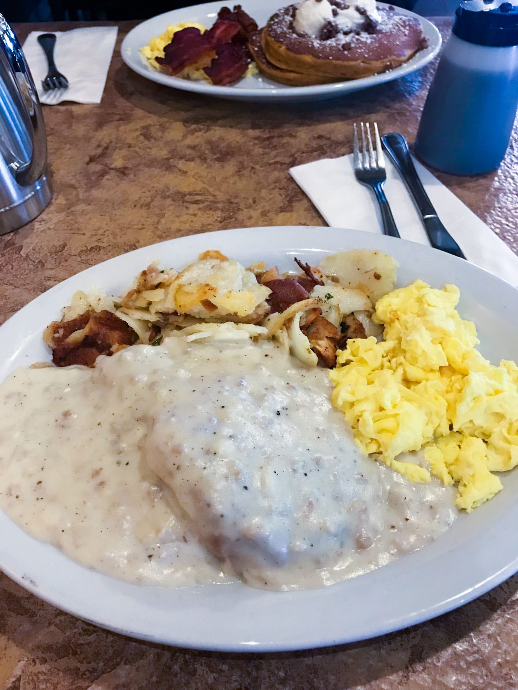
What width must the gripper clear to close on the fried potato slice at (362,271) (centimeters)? 4.0
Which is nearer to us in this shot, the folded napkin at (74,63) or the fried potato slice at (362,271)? fried potato slice
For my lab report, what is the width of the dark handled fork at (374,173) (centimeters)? 2.4
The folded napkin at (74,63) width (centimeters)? 9.6
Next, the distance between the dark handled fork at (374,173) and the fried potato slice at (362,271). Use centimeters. 14.9
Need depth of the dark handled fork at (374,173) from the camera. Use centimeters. 55.9
